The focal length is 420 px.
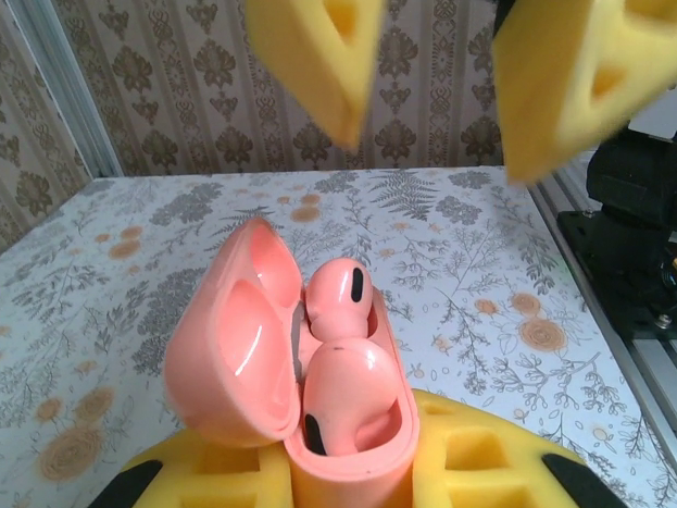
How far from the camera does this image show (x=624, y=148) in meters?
0.351

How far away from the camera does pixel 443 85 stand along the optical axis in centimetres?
64.3

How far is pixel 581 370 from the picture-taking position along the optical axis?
0.343m

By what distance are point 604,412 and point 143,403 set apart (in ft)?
1.201

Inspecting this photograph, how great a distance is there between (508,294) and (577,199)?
226 mm

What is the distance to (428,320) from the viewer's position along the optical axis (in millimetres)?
403

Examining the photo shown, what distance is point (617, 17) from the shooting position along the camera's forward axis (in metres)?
0.061

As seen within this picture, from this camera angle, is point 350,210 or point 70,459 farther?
point 350,210

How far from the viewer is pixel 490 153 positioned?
0.699m

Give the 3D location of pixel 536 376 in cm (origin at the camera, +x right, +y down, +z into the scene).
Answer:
(16.2, 10.1, 34.2)

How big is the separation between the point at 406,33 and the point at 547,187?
11.69 inches

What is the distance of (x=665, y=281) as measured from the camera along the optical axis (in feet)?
1.324

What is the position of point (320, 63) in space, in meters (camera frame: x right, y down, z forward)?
(-0.003, -0.029, 0.064)

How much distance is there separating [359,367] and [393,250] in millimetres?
432

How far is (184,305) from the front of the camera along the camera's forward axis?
0.451 metres

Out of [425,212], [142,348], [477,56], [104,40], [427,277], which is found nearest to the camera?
[142,348]

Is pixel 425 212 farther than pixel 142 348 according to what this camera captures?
Yes

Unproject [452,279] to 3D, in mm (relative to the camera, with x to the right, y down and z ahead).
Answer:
(121, 27, 448)

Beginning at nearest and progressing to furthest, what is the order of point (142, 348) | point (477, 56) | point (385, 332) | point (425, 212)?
1. point (385, 332)
2. point (142, 348)
3. point (425, 212)
4. point (477, 56)

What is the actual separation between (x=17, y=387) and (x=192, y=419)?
16.81 inches

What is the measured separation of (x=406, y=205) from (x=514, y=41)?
48.8cm

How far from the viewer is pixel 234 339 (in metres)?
0.065

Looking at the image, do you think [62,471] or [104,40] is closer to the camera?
[62,471]
